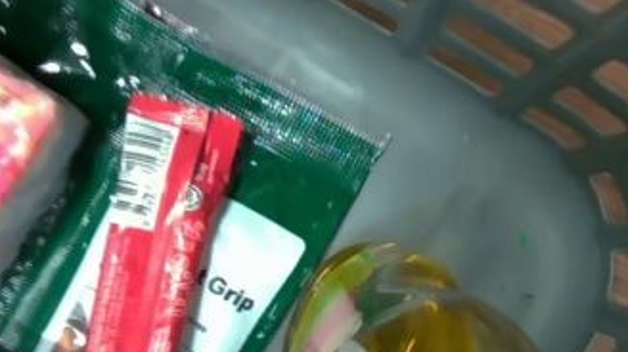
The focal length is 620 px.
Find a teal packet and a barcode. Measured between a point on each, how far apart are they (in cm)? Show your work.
Teal packet: at (33, 2), depth ≈ 19.0 cm
Barcode: at (148, 136), depth ≈ 18.3 cm
Offset in the image plane ≈ 5.7 cm
Depth offset = 19.0 − 18.3 = 0.7 cm
Straight-line distance = √(offset in the image plane² + depth offset²) = √(5.7² + 0.7²) = 5.7 cm
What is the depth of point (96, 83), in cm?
19.3
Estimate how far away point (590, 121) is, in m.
0.163
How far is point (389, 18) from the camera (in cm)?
17.5
